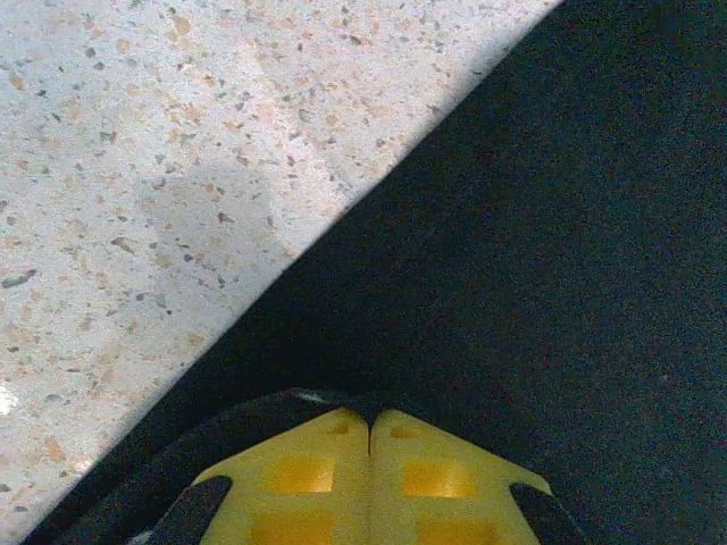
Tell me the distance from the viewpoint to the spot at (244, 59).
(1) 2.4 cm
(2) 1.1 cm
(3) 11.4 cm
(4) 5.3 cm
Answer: (3)
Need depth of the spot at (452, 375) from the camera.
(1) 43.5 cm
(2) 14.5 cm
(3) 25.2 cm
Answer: (2)
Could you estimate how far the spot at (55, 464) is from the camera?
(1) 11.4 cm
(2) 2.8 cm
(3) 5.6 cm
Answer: (1)
